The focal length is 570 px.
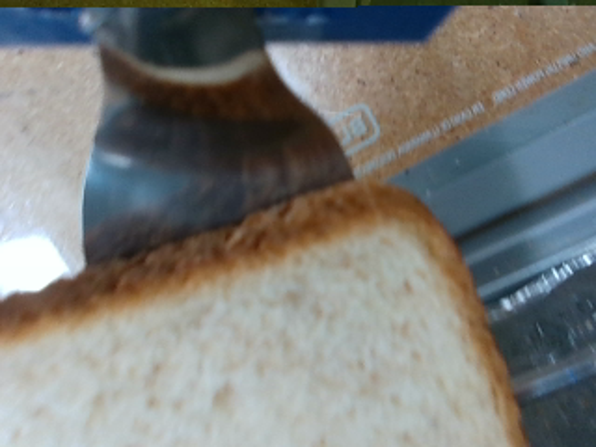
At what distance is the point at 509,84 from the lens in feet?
0.683

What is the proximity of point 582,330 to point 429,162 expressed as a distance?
6.1cm

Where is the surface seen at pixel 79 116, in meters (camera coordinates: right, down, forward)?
(-0.091, -0.042, 0.230)

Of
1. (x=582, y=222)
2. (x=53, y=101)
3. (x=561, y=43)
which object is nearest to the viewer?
(x=582, y=222)

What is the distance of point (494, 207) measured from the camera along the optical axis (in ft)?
0.494

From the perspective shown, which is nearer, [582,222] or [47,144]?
[582,222]

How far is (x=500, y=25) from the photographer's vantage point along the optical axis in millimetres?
203

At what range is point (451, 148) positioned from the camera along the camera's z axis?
6.01 inches

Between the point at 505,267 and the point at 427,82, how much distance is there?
0.093m

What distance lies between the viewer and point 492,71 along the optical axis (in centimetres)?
20.7

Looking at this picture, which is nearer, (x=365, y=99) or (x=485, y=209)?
(x=485, y=209)

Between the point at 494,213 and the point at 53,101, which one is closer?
the point at 494,213

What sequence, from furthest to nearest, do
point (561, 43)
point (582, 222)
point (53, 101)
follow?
point (53, 101), point (561, 43), point (582, 222)

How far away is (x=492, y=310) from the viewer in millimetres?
141

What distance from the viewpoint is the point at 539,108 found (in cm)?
14.7

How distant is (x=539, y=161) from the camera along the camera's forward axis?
0.484 ft

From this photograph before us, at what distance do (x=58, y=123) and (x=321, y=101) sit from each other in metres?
0.107

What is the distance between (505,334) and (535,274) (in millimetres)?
17

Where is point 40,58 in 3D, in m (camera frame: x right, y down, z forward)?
(-0.104, -0.064, 0.225)

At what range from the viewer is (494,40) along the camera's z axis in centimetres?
20.4

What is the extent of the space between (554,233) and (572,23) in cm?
9.9

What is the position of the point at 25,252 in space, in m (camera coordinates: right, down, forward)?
(-0.123, 0.014, 0.251)

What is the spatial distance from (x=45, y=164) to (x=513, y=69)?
0.188 metres
